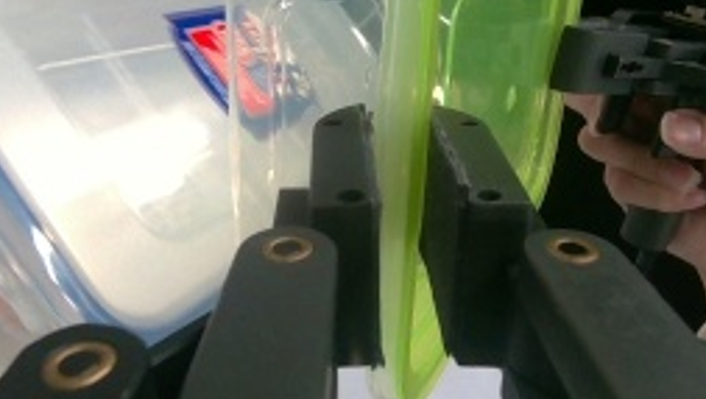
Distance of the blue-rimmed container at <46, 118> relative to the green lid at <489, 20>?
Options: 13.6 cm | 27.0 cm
13.6 cm
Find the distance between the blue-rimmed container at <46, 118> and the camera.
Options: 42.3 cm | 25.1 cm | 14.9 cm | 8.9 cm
14.9 cm
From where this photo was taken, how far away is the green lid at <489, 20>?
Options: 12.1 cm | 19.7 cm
19.7 cm
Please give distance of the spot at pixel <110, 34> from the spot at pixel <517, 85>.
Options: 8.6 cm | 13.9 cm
13.9 cm
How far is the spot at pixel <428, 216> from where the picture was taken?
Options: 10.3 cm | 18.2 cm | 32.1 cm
10.3 cm
